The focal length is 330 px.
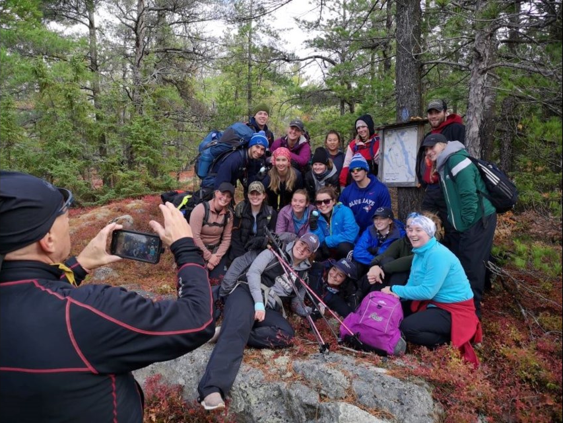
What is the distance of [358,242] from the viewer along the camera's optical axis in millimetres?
5864

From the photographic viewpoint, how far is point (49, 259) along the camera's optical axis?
5.37 feet

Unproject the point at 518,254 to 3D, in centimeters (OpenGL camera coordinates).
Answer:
(296, -53, -412)

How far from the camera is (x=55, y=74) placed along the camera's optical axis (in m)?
11.8

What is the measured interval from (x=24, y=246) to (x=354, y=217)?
17.0 ft

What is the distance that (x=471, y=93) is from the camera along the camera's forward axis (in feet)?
17.4

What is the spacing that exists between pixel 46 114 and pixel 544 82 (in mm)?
14582

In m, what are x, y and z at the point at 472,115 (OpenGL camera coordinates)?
(3.07, 1.53, -5.31)

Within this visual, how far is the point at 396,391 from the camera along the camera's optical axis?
3.43 m

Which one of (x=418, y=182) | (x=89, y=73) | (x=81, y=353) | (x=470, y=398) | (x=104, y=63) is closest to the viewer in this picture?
(x=81, y=353)

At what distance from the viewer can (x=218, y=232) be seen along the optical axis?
6.14 metres

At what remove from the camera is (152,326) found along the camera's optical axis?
1551 mm

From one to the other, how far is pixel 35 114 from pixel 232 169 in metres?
12.6

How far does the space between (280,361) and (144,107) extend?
11.4 meters

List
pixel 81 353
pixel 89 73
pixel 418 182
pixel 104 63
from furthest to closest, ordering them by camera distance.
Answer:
1. pixel 104 63
2. pixel 89 73
3. pixel 418 182
4. pixel 81 353

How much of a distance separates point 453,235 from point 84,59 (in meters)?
14.7

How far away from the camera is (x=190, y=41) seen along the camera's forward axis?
14489 mm

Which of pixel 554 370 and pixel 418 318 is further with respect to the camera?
pixel 418 318

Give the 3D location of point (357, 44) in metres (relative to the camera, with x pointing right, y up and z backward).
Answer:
(2.34, 5.13, -10.14)

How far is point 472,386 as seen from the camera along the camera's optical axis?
344 cm

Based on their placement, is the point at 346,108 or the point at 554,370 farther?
the point at 346,108

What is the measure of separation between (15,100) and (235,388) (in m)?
16.0
